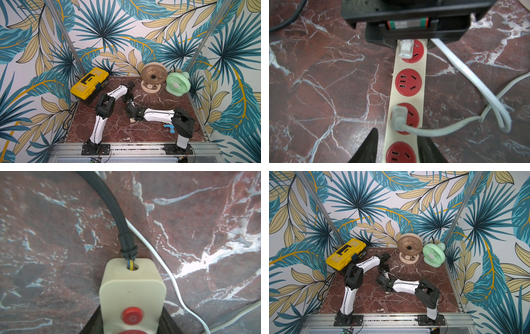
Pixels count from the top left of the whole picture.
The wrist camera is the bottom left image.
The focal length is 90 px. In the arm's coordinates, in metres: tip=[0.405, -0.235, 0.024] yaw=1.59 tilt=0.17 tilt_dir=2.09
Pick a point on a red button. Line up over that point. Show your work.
Red button: pixel (132, 315)
Where the gripper would land: (130, 303)
Gap right in the picture: about -0.003 m
Gap up in the picture: about 0.018 m (measured parallel to the ground, though from here the point appears below the landing spot)
Picture right, in the arm's axes = (cos(yaw), sin(yaw)) = (cos(1.59), sin(1.59)) = (-0.019, 1.000)
Picture up, in the arm's axes = (-sin(yaw), cos(yaw)) = (-1.000, -0.019)
Move = gap right * picture right + gap up * picture up = -0.003 * (-0.019, 1.000) + 0.018 * (-1.000, -0.019) = (-0.018, -0.003) m
New position = tip + move = (0.405, -0.235) + (-0.018, -0.003) = (0.387, -0.238) m
Length of the move = sqrt((-0.018)^2 + (-0.003)^2) = 0.018 m
Lined up already (within 0.02 m)? 0.018 < 0.02, so yes
